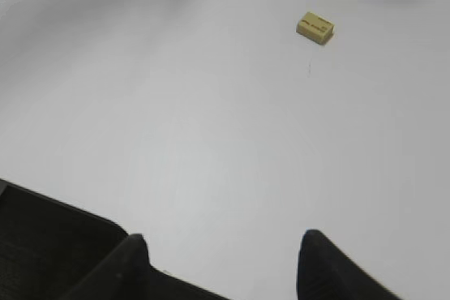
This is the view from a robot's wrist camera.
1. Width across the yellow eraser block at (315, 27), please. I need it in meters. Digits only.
0.024
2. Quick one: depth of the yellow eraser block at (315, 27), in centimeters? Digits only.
39.7
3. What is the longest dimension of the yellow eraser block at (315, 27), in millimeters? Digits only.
35
